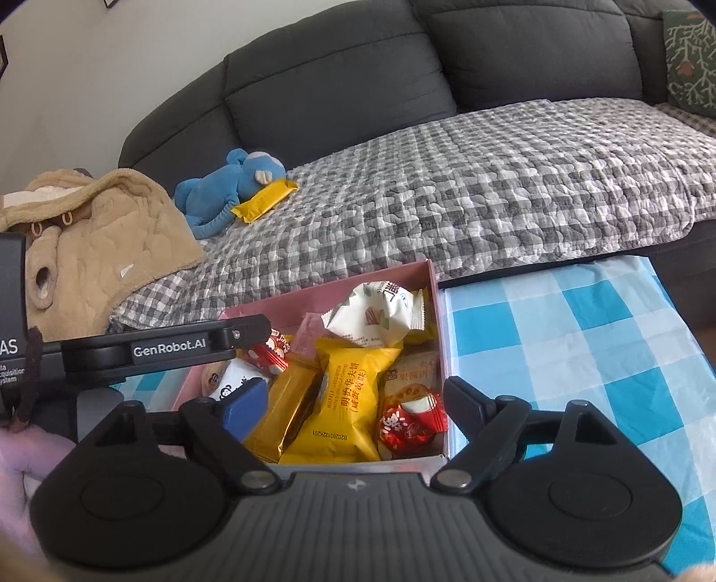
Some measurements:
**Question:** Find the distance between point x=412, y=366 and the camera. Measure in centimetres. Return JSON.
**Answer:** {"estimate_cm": 25.9}

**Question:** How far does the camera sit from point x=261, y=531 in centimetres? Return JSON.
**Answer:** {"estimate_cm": 4.2}

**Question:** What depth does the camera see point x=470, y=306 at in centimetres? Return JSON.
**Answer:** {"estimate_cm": 30.8}

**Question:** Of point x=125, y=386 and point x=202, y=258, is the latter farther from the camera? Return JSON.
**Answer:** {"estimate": true}

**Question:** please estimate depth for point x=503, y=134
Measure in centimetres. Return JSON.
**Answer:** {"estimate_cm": 45.2}

